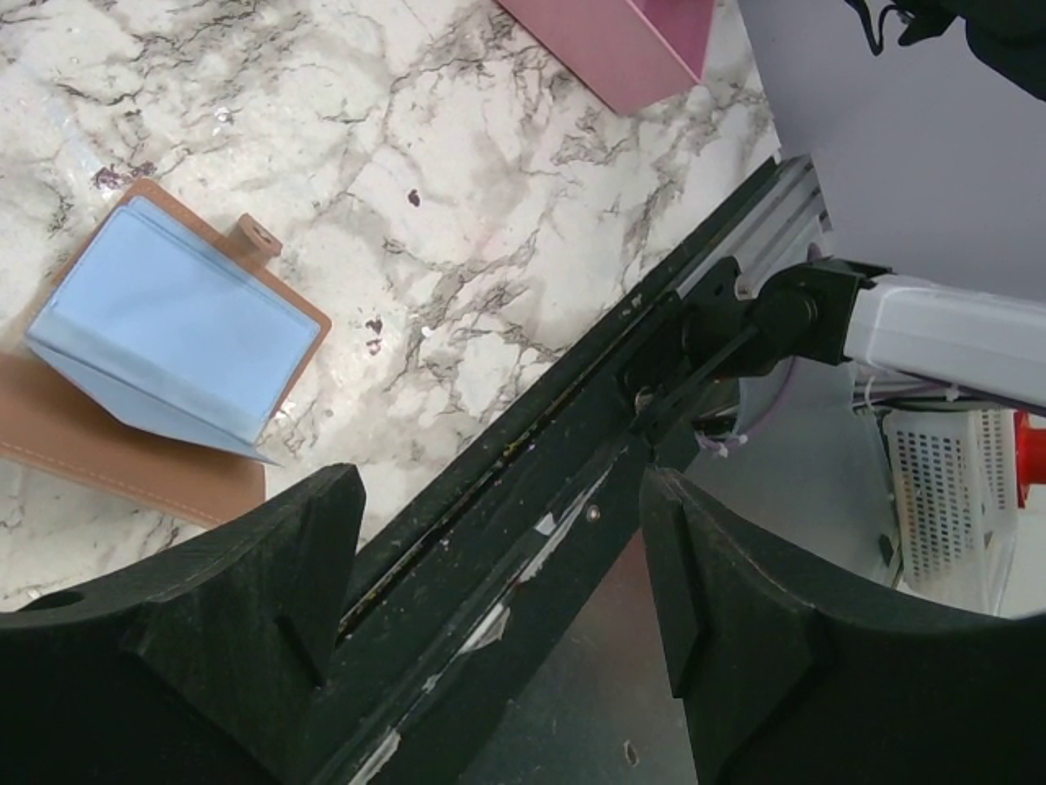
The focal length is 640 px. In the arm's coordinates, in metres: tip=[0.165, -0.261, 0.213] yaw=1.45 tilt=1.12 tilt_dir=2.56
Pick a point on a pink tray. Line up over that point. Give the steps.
Pink tray: pixel (638, 49)
Where the gripper would land: (230, 461)
Error right in the picture ≈ 0.221 m
Error up in the picture ≈ 0.261 m
Picture right, in the arm's axes = (cos(yaw), sin(yaw)) = (cos(1.45), sin(1.45)) = (0.121, 0.993)
Picture up, in the arm's axes = (-sin(yaw), cos(yaw)) = (-0.993, 0.121)
Move = error right × picture right + error up × picture up = 0.221 × (0.121, 0.993) + 0.261 × (-0.993, 0.121) = (-0.232, 0.251) m
New position = tip + move = (0.165, -0.261) + (-0.232, 0.251) = (-0.067, -0.010) m
Length of the move = √((-0.232)² + 0.251²) = 0.342 m
Already lined up (within 0.02 m)? 0.342 ≥ 0.02, so no
